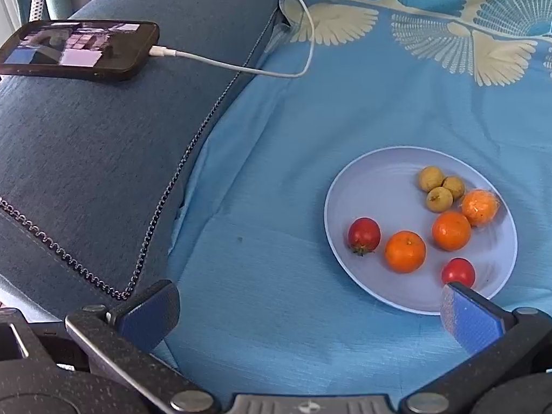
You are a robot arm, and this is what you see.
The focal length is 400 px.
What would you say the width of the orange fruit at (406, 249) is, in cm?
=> 3.7
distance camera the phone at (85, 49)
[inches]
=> 11.2
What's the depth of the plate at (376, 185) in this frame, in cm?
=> 40.7
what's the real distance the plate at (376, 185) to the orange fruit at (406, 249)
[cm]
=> 9.0
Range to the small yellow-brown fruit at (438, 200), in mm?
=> 384
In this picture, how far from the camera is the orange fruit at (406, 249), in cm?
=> 33.8
